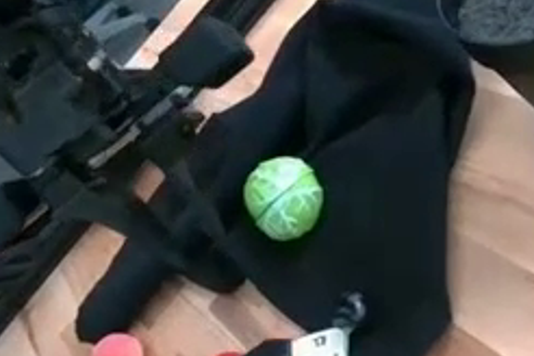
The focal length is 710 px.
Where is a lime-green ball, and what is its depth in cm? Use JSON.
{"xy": [281, 196], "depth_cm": 44.6}
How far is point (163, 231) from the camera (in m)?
0.423
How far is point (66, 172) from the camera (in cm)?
38.7
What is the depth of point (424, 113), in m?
0.441
